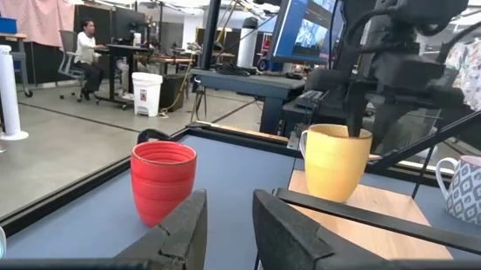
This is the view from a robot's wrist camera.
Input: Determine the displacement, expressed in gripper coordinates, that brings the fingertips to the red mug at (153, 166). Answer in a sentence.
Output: Measured from the fingertips in the gripper frame, the red mug at (153, 166) lies 7.5 cm left, 8.2 cm down and 22.7 cm forward.
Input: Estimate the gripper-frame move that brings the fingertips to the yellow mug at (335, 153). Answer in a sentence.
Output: Shift 17.0 cm right, 8.0 cm down and 27.0 cm forward.
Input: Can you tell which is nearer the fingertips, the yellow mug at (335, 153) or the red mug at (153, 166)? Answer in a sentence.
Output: The red mug is the nearer one.
